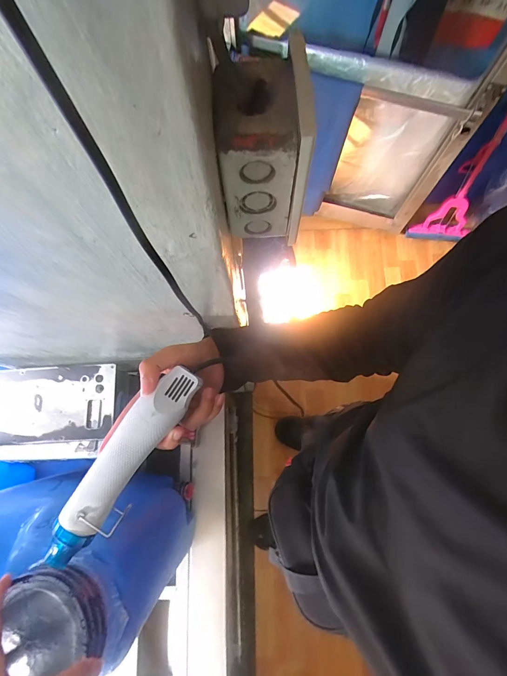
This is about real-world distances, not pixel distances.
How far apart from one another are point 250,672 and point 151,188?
176.9 centimetres

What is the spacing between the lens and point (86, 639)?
314mm

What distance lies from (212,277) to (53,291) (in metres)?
0.31

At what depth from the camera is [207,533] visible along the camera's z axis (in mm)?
806

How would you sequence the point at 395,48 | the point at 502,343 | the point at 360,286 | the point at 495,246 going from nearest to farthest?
the point at 502,343, the point at 495,246, the point at 395,48, the point at 360,286

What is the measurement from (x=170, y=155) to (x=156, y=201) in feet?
0.10

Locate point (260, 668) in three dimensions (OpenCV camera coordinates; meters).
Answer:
(0.027, 1.237, 1.262)

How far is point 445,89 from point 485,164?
0.50m

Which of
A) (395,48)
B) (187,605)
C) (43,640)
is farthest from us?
(395,48)

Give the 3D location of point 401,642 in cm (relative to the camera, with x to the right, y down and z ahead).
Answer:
(10.4, 21.5, 23.8)

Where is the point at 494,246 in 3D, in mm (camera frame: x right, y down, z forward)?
(167, -64, 233)

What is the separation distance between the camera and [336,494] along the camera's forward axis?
1.259ft

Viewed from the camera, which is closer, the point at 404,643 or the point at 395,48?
the point at 404,643

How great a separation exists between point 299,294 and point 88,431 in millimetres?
1226

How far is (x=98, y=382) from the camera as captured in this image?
1.872ft

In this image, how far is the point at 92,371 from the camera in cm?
57.5

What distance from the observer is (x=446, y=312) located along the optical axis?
0.27 meters

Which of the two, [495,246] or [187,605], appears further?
[187,605]

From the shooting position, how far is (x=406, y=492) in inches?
10.06

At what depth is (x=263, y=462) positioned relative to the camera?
4.562 ft

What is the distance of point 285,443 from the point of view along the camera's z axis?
55.02 inches

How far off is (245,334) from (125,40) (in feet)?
1.10
